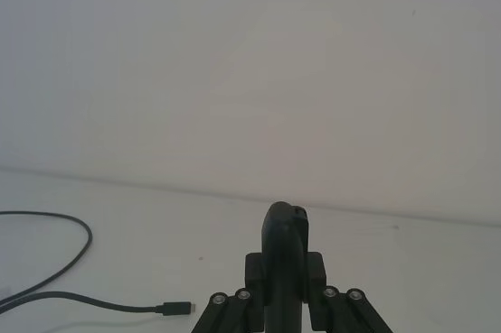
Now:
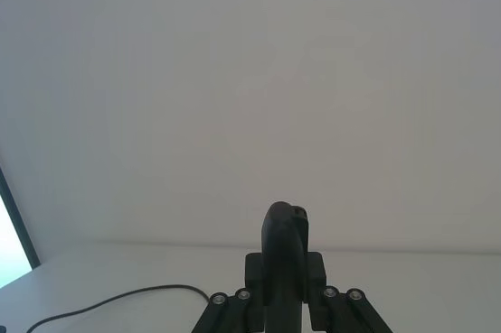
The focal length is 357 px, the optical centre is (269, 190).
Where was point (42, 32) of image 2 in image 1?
out of view
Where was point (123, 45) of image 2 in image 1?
out of view
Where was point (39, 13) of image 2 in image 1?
out of view
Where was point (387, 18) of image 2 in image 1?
out of view
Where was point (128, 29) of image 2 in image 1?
out of view
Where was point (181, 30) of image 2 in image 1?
out of view
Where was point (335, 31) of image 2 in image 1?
out of view
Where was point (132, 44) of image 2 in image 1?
out of view
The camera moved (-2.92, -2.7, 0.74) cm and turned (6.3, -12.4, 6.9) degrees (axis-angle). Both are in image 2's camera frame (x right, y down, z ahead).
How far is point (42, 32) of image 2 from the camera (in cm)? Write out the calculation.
In image 1: out of view, so can't triangulate
Depth ≈ 60.9 cm
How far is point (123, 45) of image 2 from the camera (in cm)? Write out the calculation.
In image 1: out of view, so can't triangulate
Depth ≈ 57.9 cm
